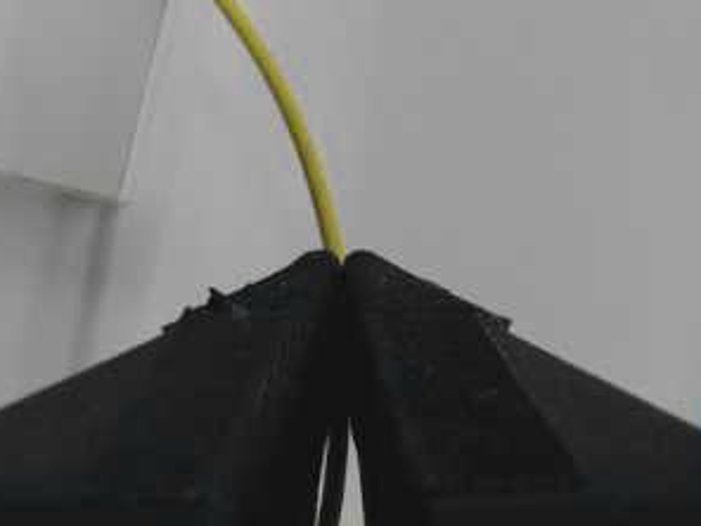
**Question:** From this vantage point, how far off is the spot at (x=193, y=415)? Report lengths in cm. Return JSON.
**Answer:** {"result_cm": 9.3}

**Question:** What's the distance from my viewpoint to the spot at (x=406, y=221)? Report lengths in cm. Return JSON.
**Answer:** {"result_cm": 21.6}

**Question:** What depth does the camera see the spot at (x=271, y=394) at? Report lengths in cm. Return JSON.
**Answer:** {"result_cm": 10.4}

